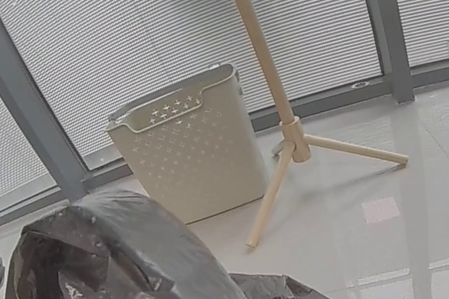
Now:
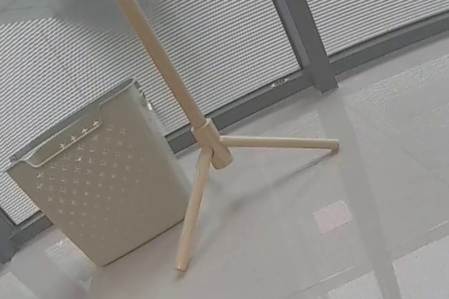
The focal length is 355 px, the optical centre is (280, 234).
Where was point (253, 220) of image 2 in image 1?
[320, 213]
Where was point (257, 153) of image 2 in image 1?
[333, 154]
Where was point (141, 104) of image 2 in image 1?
[238, 92]
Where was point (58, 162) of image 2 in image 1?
[155, 131]
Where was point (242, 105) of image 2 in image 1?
[322, 100]
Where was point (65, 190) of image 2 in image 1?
[157, 157]
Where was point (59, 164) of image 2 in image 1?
[156, 133]
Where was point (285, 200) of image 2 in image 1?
[351, 201]
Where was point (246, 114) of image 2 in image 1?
[324, 109]
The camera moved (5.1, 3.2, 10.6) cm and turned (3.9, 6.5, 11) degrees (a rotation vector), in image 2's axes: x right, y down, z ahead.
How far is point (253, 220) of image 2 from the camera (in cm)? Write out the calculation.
Same point in image 1: (320, 213)
Lens distortion: small
With the camera's turn undone = (320, 213) rotated by (-3.9, -6.5, -11) degrees = (277, 234)
Parallax in x = 277 - 253 = 24 px
Pixels from centre = 277 - 280 = -3 px
Depth = (focal length * move right - pixels from centre * move ahead) / parallax = (355 * 5.1 - (-3) * 10.6) / 24 = (1810.5 - (-31.8)) / 24 = 1842.3 / 24 = 76.8 cm
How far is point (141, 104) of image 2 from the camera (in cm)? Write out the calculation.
Same point in image 1: (238, 92)
Lens distortion: too large to triangulate
Estimated depth ~ 75.9 cm
